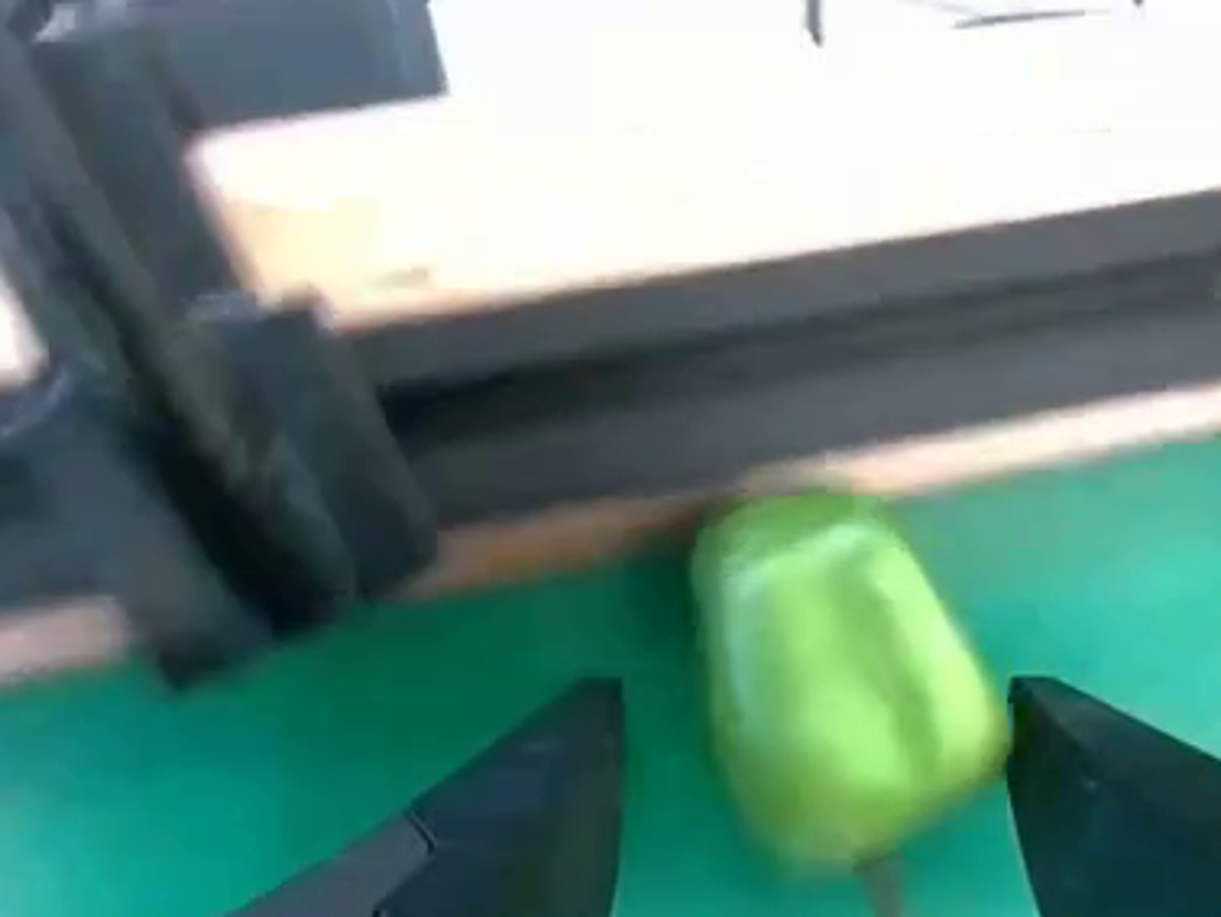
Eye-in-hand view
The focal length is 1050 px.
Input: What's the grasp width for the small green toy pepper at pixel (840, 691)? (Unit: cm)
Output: Around 2.7 centimeters
